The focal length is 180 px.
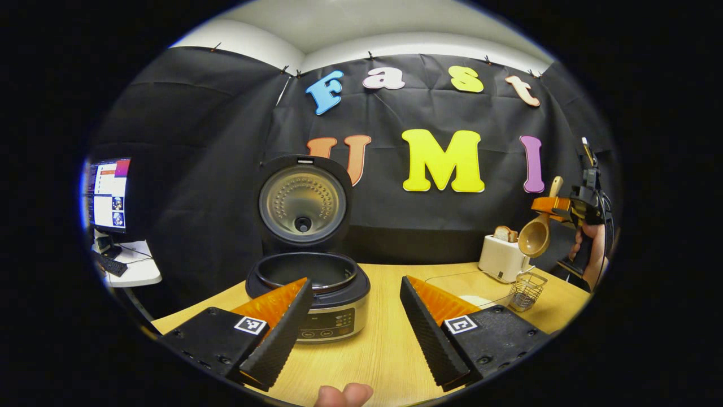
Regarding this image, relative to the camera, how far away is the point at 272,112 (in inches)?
33.32

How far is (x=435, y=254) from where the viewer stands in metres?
0.644

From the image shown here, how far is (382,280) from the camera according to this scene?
1.735 ft

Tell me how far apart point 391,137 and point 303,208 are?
1.701ft

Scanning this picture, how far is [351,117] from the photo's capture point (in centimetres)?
76.0

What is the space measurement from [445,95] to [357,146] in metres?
0.500

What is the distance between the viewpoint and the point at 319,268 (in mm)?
357

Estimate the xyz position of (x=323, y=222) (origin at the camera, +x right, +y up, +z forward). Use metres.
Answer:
(-0.081, -0.043, 0.391)

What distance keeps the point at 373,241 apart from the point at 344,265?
0.371m

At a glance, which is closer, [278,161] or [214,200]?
[278,161]

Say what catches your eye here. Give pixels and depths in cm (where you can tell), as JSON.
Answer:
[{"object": "bench", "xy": [384, 345]}, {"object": "toaster", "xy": [501, 256], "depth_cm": 42.2}, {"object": "rice cooker", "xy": [331, 307], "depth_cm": 19.0}, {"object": "wooden spoon", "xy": [536, 229]}, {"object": "chopstick holder", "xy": [528, 290]}]

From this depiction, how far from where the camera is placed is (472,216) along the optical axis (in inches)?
22.85

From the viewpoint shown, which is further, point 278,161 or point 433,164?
point 433,164

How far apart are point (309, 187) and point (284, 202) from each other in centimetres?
6.5

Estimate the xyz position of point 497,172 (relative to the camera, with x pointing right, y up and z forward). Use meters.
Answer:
(0.535, 0.145, 0.537)

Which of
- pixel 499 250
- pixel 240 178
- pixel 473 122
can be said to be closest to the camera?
pixel 499 250

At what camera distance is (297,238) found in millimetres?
381

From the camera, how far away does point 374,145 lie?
0.716m
